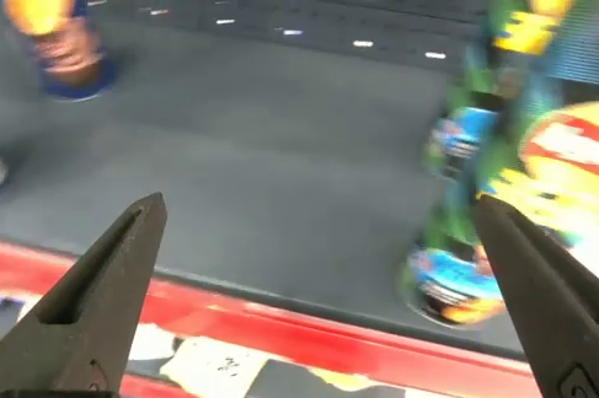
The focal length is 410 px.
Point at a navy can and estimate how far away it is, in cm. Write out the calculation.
Pixel: (52, 22)
Edges: (35, 55), (91, 27)
Apparent size = √((91 - 35)² + (55 - 27)²) = 63 px
True size ≈ 4.9 cm
Distance from the camera = focal length × true size / apparent size = 410 × 4.9 / 63 = 31.9 cm
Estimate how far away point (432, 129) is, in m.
0.35
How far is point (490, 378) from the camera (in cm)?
23.7
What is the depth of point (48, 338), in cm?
7.1
